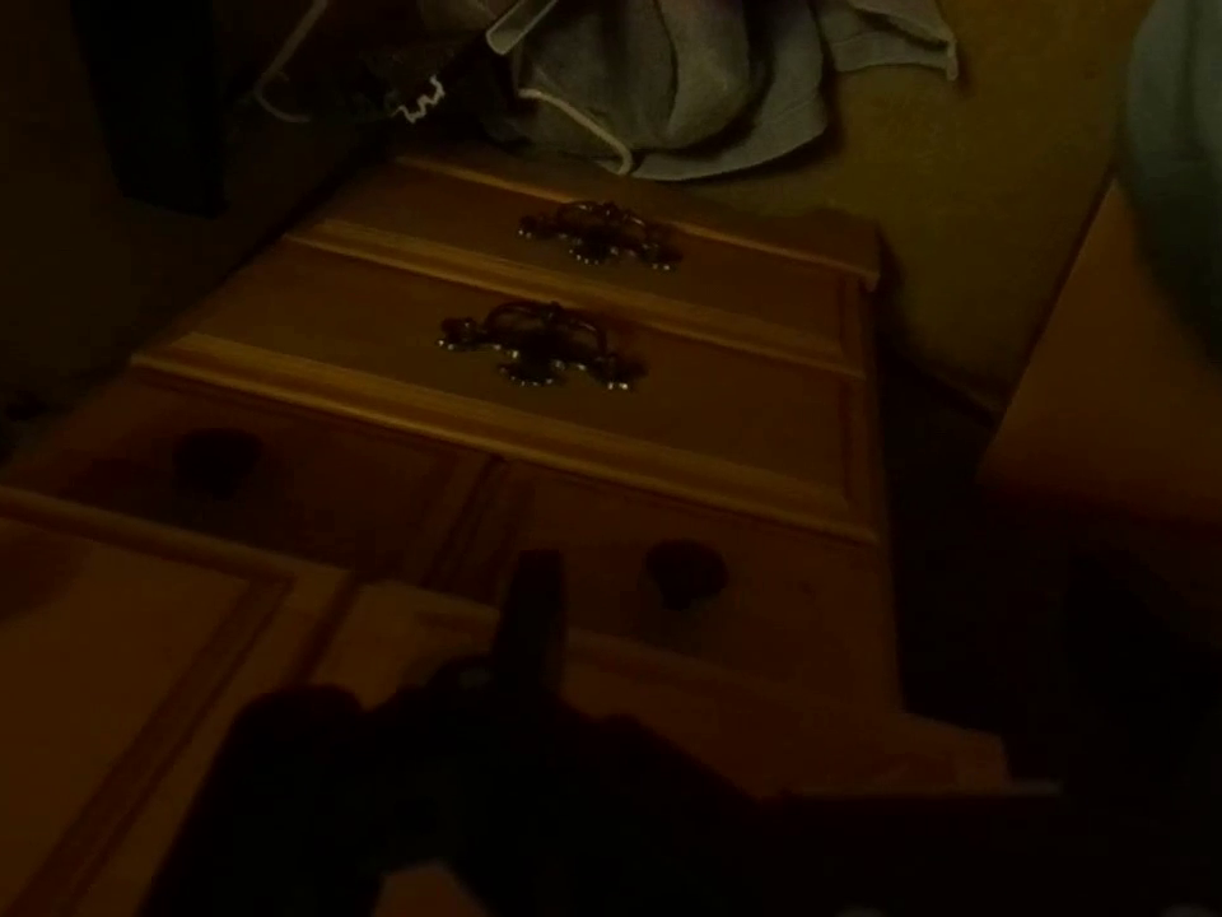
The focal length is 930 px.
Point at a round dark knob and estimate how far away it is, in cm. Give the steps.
Position in the image: (688, 571)
Endpoints: (656, 585), (719, 554)
Span in pixels = sqrt((719 - 656)^2 + (585 - 554)^2) = 70 px
True span ≈ 2.8 cm
Distance from the camera = focal length * true span / span in pixels = 930 * 2.8 / 70 = 37.2 cm
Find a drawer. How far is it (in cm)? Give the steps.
Position in the image: (320, 488)
Endpoints: (59, 427), (453, 520)
Span in pixels = sqrt((453 - 59)^2 + (520 - 427)^2) = 405 px
True span ≈ 16.7 cm
Distance from the camera = focal length * true span / span in pixels = 930 * 16.7 / 405 = 38.3 cm
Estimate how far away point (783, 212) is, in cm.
75.0
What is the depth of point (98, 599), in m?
0.230
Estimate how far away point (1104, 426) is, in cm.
38.1
